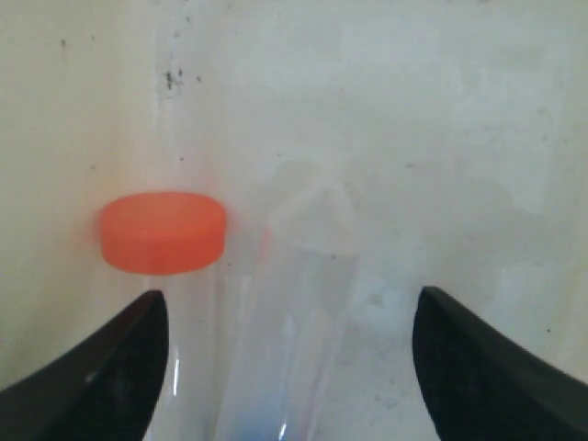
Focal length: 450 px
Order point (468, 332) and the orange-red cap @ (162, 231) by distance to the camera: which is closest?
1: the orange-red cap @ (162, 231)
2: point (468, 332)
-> 2
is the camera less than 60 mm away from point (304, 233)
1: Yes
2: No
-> 2
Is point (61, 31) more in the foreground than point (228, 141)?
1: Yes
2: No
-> 1
